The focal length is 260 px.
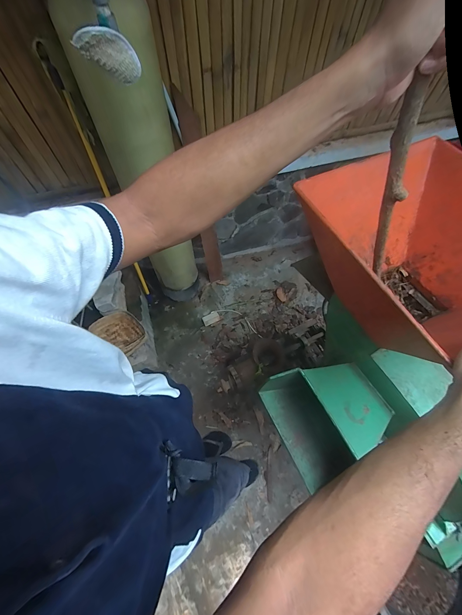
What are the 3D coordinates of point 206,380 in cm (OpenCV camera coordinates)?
(-14.4, 43.3, 153.2)

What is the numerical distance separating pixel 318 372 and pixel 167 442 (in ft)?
1.138

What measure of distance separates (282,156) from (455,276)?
523 mm

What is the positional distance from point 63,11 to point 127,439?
101.8 centimetres

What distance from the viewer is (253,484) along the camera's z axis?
4.211 ft

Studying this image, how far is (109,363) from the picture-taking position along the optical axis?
32.3 centimetres

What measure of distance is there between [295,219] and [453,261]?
1.436m

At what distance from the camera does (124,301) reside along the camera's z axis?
5.061 ft

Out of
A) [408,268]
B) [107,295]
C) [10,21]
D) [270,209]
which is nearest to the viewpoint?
[408,268]

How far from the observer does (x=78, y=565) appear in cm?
16.9

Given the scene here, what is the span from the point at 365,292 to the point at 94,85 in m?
1.015

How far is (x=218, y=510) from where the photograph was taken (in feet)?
1.941

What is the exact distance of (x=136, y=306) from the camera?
1.553 meters

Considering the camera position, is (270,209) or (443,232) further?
(270,209)

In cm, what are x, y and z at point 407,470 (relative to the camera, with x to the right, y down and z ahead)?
(16.7, 15.5, 24.4)

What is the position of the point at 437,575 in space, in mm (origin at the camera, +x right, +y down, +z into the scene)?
(903, 1173, 1126)

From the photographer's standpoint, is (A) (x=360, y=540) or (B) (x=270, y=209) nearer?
(A) (x=360, y=540)

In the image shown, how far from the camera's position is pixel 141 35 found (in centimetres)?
67.8

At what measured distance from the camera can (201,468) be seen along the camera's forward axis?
38.5 cm

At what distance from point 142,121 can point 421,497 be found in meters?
1.192

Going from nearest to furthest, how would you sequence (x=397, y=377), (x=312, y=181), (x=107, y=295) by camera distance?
(x=312, y=181)
(x=397, y=377)
(x=107, y=295)

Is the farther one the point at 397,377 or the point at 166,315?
the point at 166,315

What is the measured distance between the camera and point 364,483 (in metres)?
0.250
